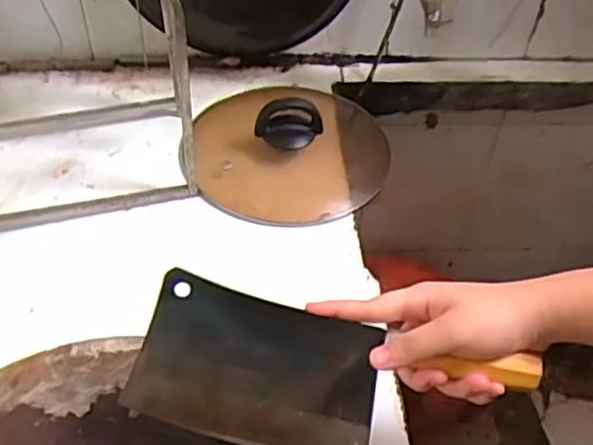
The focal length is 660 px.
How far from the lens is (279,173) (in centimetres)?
75.4

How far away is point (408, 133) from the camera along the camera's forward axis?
41.88 inches

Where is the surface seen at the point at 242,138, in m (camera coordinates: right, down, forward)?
(-0.063, -0.099, 0.776)

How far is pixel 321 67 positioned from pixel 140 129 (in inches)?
10.82

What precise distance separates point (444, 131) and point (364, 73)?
21.2 centimetres

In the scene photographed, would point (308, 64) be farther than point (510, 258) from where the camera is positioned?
No

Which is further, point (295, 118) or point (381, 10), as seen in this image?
point (381, 10)

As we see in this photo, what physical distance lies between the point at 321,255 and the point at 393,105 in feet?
1.12

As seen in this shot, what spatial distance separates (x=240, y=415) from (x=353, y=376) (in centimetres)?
8.4

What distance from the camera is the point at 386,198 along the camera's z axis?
3.841 ft

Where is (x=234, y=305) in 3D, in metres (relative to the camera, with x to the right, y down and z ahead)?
(-0.042, 0.056, 0.447)

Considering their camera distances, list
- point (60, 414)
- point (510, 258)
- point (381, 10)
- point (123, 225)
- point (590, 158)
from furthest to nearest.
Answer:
point (510, 258) > point (590, 158) > point (381, 10) > point (123, 225) > point (60, 414)

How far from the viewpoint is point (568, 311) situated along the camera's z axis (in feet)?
1.31

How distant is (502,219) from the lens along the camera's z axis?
124.2cm

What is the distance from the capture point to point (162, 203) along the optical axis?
72.1 centimetres

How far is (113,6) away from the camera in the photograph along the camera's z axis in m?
0.84

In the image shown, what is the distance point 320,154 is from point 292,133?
41 mm

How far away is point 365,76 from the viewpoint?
93.7 cm

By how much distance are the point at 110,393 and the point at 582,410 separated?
45.58 inches

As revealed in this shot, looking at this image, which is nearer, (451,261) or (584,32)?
(584,32)

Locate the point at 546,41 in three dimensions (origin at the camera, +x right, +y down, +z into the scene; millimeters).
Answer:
(368, -266, 974)

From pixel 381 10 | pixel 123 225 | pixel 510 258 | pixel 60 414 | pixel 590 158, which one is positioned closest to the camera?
pixel 60 414

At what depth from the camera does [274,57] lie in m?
0.92
